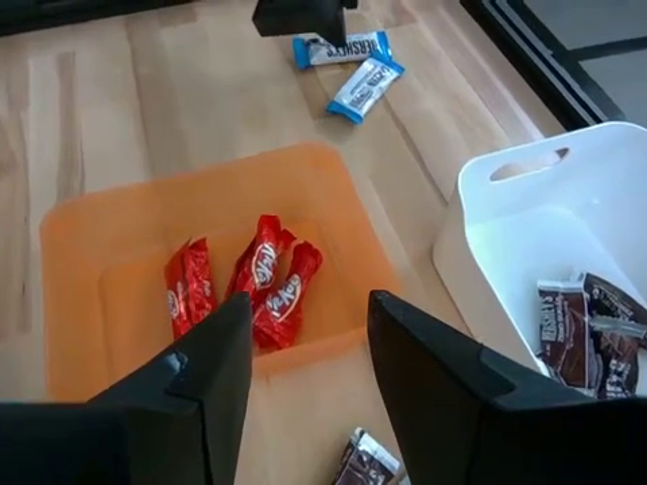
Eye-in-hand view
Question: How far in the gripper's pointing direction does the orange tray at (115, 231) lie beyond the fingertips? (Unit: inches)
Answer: 7 inches

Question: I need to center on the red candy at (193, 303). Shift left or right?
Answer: left

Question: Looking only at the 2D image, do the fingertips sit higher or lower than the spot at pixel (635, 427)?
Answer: higher

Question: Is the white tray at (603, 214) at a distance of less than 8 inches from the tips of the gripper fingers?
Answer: nope

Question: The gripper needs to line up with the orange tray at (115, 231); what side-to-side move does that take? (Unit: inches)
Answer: 5 inches to the left

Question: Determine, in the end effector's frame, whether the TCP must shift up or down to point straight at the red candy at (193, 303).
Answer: down

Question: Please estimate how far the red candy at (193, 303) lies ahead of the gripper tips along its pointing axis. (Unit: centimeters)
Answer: 15 centimeters

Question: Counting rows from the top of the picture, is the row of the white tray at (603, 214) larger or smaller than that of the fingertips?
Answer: smaller

